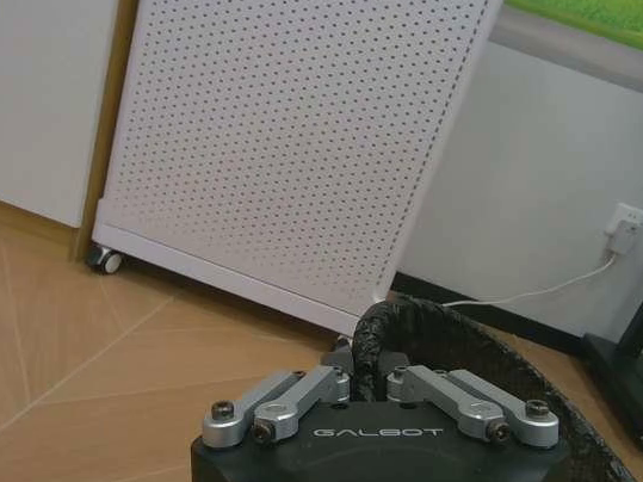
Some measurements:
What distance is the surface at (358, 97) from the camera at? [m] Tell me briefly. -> Somewhere near 0.763 m.
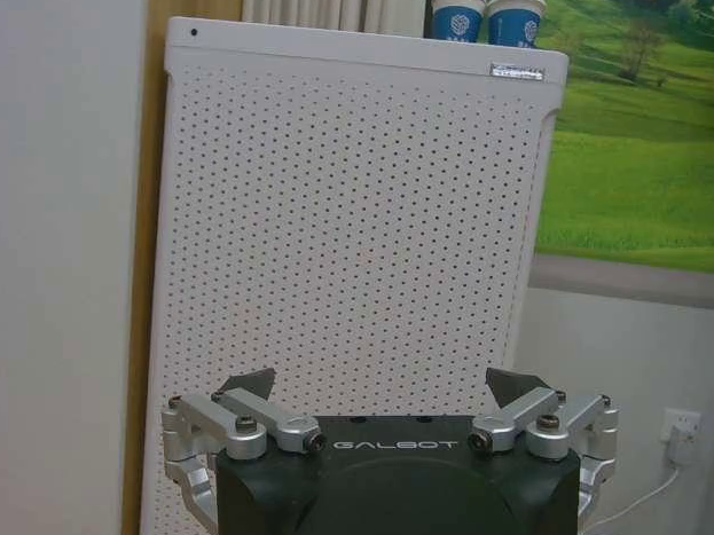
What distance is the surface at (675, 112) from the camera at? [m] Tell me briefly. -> Somewhere near 1.027 m.
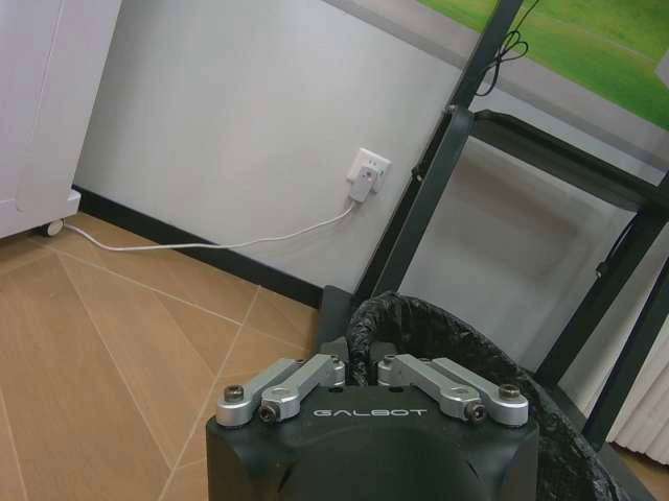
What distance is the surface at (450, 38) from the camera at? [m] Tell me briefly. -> Somewhere near 0.945 m.
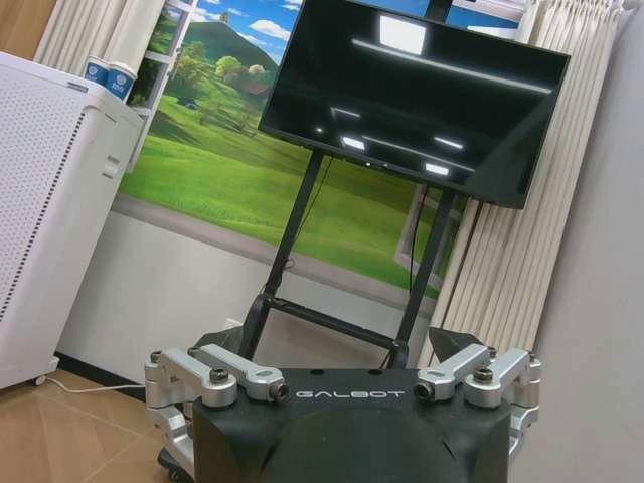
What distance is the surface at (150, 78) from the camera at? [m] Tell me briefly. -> Somewhere near 1.725 m.
